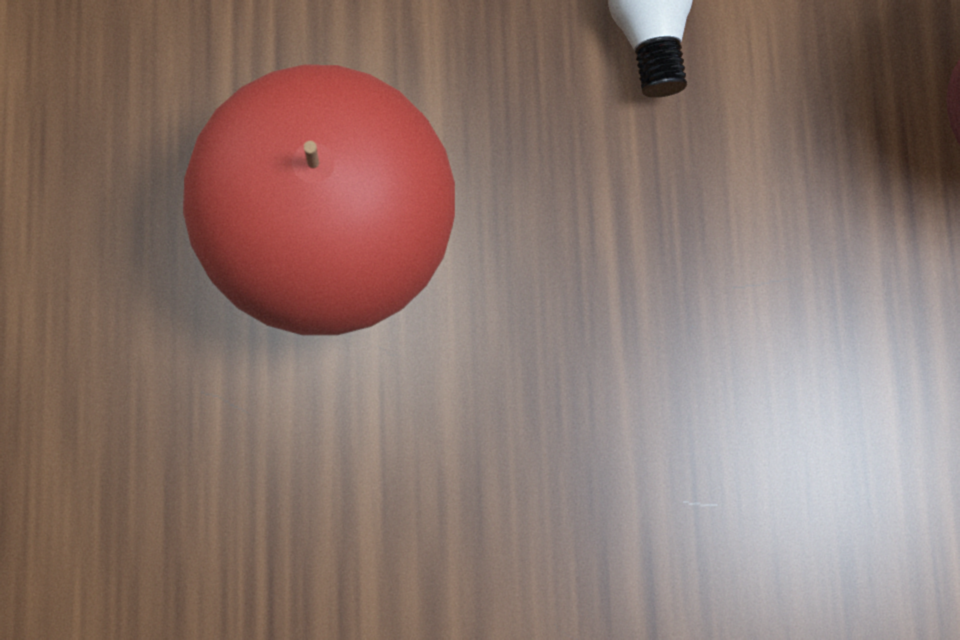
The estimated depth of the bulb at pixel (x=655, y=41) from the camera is 0.309 m.
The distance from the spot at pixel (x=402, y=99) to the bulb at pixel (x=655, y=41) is 0.074 m.
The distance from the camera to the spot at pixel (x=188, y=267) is 0.306 m.
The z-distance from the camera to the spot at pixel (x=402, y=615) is 0.294 m.
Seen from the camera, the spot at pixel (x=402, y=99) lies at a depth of 0.273 m.
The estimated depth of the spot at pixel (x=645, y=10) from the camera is 0.308 m.
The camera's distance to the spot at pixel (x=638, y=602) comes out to 0.298 m.
